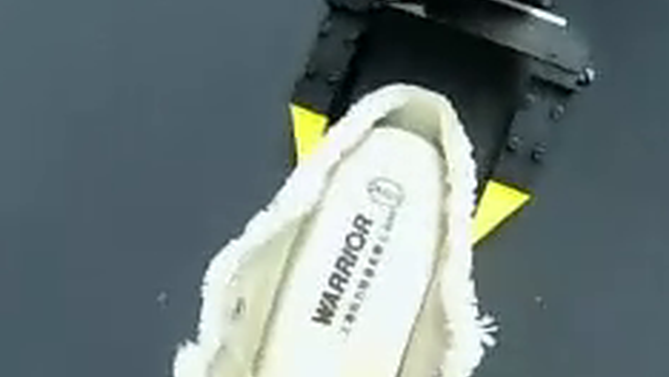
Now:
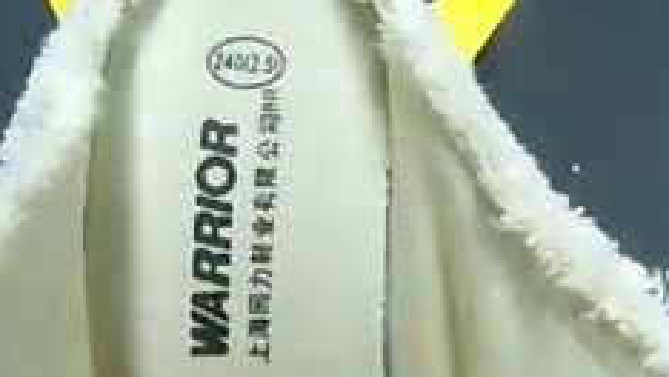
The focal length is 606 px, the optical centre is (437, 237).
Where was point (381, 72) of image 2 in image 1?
[444, 221]
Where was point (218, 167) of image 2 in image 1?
[357, 237]
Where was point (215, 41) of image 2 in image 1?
[375, 177]
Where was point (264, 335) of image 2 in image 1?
[350, 324]
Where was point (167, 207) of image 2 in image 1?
[325, 247]
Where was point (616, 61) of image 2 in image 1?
[581, 244]
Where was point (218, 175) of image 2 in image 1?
[356, 241]
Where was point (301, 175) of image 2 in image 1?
[393, 255]
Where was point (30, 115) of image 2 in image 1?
[292, 185]
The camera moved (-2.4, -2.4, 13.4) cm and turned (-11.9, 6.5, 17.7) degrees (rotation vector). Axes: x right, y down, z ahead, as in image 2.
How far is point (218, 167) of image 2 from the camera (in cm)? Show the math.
Match in image 1: (357, 237)
Lens distortion: too large to triangulate
Depth ≈ 12.1 cm
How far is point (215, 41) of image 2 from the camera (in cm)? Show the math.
Match in image 1: (375, 177)
Lens distortion: too large to triangulate
Depth ≈ 12.0 cm
